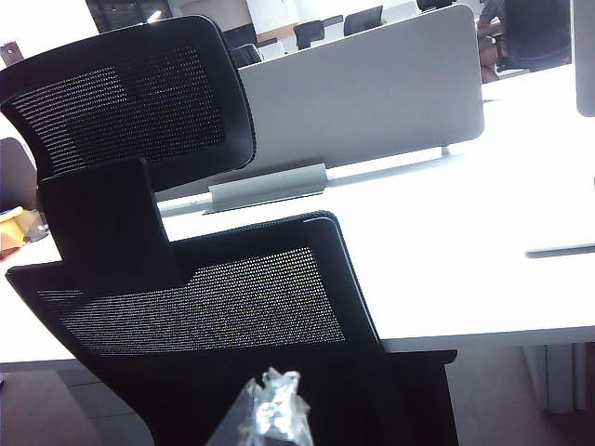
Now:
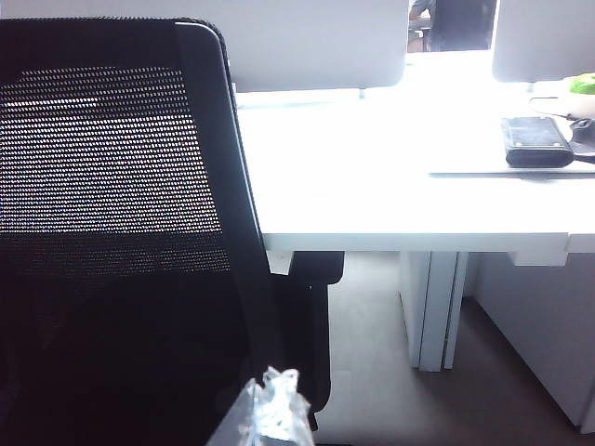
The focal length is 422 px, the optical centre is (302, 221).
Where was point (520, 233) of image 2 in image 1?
out of view
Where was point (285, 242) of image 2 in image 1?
[402, 345]
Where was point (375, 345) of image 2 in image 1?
[497, 388]
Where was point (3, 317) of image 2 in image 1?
[183, 416]
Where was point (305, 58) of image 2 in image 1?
[387, 128]
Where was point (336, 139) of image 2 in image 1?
[429, 214]
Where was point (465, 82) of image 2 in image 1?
[554, 116]
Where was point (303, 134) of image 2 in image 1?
[397, 210]
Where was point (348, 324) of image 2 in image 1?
[465, 366]
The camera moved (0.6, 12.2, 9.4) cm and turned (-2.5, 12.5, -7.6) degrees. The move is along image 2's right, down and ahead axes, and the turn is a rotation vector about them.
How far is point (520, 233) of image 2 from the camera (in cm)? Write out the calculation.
Match in image 1: out of view, so can't triangulate
Depth ~ 46.0 cm
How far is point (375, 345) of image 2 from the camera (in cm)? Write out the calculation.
Match in image 1: (497, 388)
Lens distortion: small
Corrected for the turn = (497, 388) rotated by (2.5, -12.5, 7.6) degrees = (372, 373)
Parallax in y = 373 - 345 = 28 px
Pixels from centre = 373 - 221 = 152 px
Depth = (focal length * move down - pixels from centre * move ahead) / parallax = (422 * 12.2 - 152 * 9.4) / 28 = (5148.4 - 1428.8) / 28 = 3719.6 / 28 = 132.8 cm
